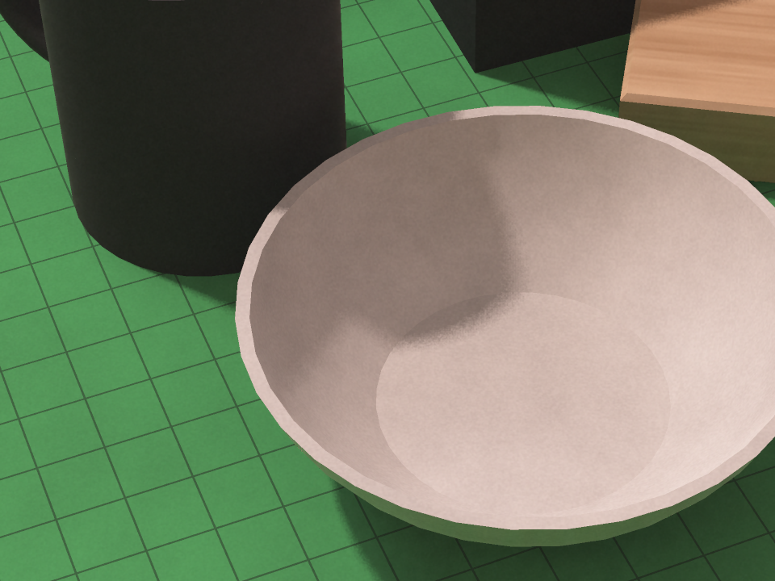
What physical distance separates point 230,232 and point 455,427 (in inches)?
2.86

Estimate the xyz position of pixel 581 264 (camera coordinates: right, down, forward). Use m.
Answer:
(0.044, -0.006, 0.495)

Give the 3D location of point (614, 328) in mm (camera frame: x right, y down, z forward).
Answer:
(51, 8, 487)

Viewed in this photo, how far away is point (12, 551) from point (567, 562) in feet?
0.38

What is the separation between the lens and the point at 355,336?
48.0cm

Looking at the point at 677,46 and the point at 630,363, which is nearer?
the point at 630,363

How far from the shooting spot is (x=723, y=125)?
1.682ft

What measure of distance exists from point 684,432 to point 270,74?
0.12 m

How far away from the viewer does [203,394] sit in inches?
18.95

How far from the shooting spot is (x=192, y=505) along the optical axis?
0.46 m

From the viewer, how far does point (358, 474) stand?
1.374 ft

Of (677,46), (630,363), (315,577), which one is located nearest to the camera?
(315,577)

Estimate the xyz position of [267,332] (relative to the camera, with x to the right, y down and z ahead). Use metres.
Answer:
(-0.025, 0.009, 0.456)

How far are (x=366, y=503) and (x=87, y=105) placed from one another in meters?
0.11

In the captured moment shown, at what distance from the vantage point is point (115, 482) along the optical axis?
18.28 inches

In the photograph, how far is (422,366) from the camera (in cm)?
48.0

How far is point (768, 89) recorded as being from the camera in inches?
20.17

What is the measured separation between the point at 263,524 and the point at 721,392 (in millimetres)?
101

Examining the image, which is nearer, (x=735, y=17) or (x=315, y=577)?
(x=315, y=577)

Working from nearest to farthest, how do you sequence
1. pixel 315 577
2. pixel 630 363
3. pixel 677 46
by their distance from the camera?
pixel 315 577 < pixel 630 363 < pixel 677 46

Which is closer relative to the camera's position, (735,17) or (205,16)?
(205,16)

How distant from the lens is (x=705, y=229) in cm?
48.0

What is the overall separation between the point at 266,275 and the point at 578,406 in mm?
74
